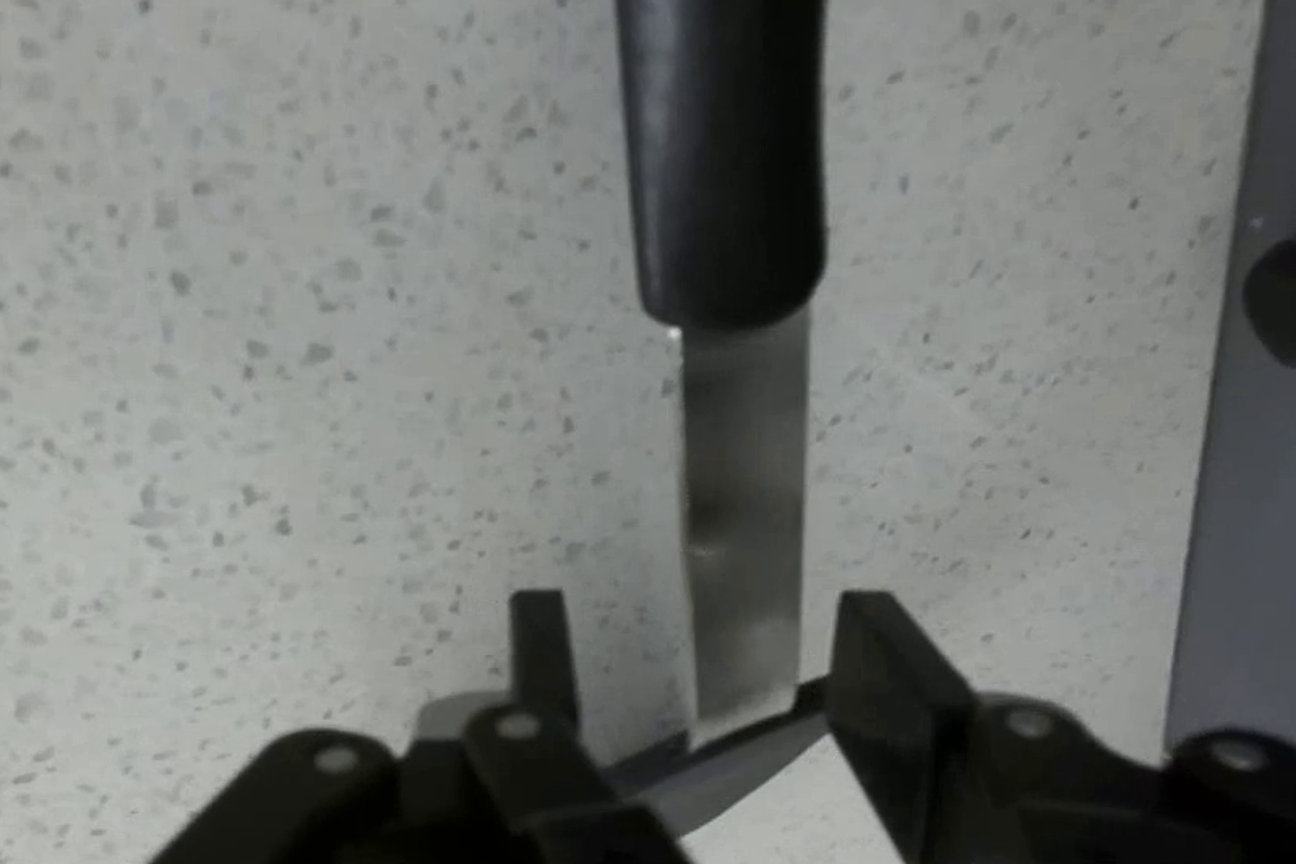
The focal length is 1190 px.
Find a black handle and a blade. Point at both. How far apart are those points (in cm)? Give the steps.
Black handle: pixel (720, 13), depth ≈ 12.9 cm
Blade: pixel (742, 365), depth ≈ 15.2 cm
Difference across the image ≈ 3.6 cm
Depth difference = 15.2 - 12.9 = 2.3 cm
Total distance = √(difference across the image² + depth difference²) = √(3.6² + 2.3²) = 4.3 cm
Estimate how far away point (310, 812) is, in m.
0.11
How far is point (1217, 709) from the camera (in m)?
0.36
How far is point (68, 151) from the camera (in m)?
0.14
